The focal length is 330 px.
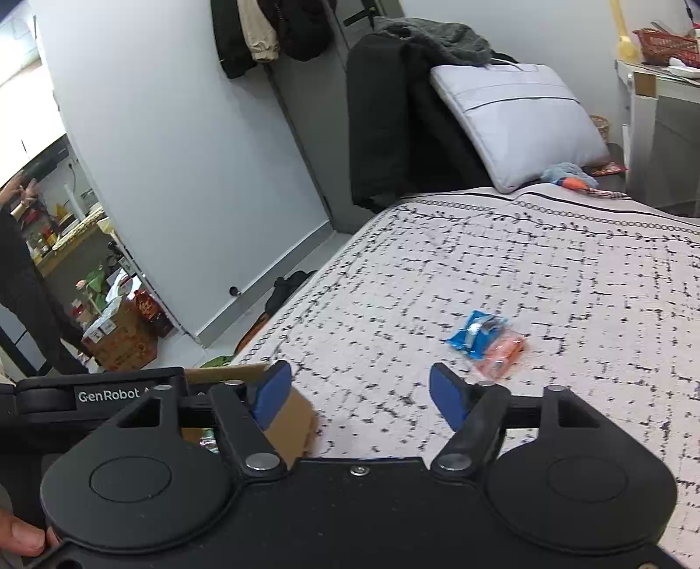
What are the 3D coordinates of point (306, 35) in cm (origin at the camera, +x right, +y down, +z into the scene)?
(-19.1, -91.6, 91.2)

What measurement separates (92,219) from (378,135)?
88.31 inches

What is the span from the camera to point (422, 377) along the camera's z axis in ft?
1.07

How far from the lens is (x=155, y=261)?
1.14 m

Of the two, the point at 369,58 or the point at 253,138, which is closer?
the point at 369,58

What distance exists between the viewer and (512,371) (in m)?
0.29

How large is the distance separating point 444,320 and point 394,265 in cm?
14.6

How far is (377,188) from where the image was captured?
24.53 inches

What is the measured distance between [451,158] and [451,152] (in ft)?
0.03

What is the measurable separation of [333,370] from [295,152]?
1.38 metres

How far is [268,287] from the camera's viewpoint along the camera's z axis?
150.7 cm

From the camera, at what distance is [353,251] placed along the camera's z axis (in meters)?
0.55

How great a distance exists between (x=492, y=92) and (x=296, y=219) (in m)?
1.22

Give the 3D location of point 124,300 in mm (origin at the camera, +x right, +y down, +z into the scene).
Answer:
(-1183, 63, 1337)

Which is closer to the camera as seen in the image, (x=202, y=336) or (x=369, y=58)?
(x=369, y=58)

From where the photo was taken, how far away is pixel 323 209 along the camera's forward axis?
66.88 inches

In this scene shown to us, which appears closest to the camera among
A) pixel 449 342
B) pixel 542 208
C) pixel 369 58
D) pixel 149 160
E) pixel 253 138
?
pixel 449 342

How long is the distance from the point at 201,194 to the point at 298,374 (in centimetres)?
112.4

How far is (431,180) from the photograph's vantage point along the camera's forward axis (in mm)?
596

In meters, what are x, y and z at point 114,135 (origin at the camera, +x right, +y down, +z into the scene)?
(-0.934, -0.582, 0.881)

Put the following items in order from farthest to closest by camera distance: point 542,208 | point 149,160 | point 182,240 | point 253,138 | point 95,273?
point 95,273
point 253,138
point 182,240
point 149,160
point 542,208

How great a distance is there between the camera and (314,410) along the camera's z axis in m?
0.35
